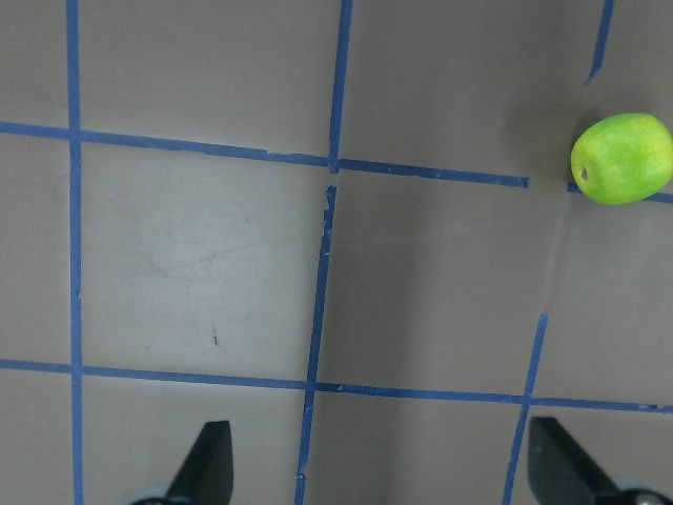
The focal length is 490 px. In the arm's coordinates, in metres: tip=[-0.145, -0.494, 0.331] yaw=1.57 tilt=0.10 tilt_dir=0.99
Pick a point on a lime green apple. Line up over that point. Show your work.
Lime green apple: pixel (623, 157)
Spot straight below the gripper: (326, 257)
Offset right in the image ≈ 0.253 m
Offset up in the image ≈ 0.090 m
Image right, in the arm's axes = (cos(yaw), sin(yaw)) = (cos(1.57), sin(1.57)) = (0.001, 1.000)
Image up, in the arm's axes = (-sin(yaw), cos(yaw)) = (-1.000, 0.001)
Move = offset right × image right + offset up × image up = 0.253 × (0.001, 1.000) + 0.090 × (-1.000, 0.001) = (-0.090, 0.253) m
Goal = tip + move = (-0.145, -0.494) + (-0.090, 0.253) = (-0.235, -0.241) m
Distance to move = √((-0.090)² + 0.253²) = 0.269 m
Lined up before moving (within 0.02 m)? 0.269 ≥ 0.02, so no
